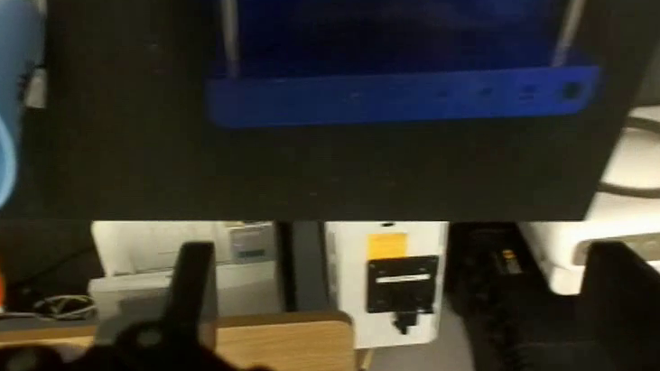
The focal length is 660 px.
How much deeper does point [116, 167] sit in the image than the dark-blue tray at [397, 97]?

About 7.1 cm

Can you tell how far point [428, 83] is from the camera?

About 36.9 cm

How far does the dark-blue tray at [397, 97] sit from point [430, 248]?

About 84.2 cm

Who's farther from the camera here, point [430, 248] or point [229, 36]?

Point [430, 248]

